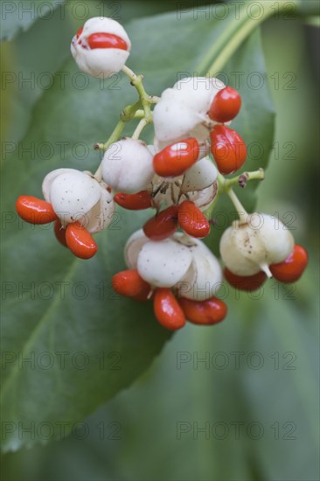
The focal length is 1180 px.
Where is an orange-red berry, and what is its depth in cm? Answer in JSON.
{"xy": [227, 149], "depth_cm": 14.6}
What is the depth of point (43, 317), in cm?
18.2
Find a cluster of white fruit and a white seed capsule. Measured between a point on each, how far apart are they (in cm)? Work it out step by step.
Cluster of white fruit: at (166, 191), depth: about 15.6 cm
White seed capsule: at (255, 245), depth: about 16.4 cm
Gap in the image plane: about 1.4 cm
Depth gap = 16.4 - 15.6 = 0.8 cm
Total distance = sqrt(gap in the image plane^2 + depth gap^2) = sqrt(1.4^2 + 0.8^2) = 1.6 cm
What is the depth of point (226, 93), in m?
0.14
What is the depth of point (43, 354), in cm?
18.3
